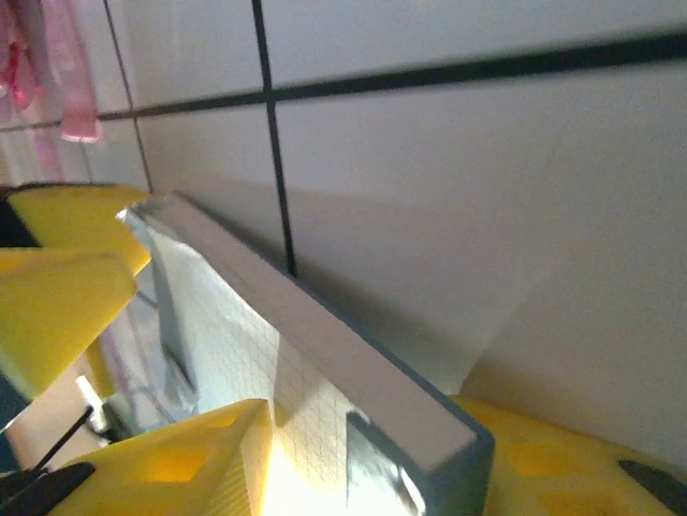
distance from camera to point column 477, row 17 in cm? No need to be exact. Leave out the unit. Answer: 6
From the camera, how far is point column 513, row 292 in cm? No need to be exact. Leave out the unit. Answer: 7
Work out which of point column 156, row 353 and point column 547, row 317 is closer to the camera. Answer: point column 547, row 317
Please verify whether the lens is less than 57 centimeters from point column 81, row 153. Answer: Yes.
